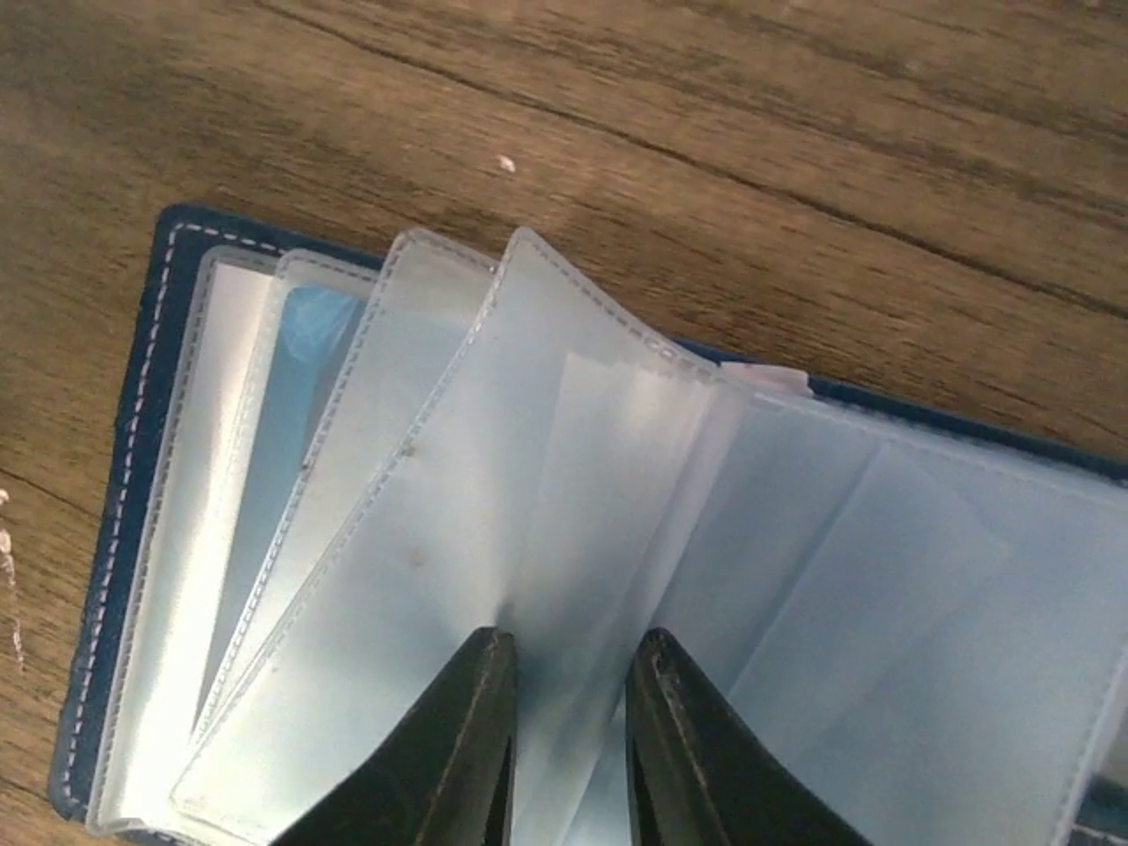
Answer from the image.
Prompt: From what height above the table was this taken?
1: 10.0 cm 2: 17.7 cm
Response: 1

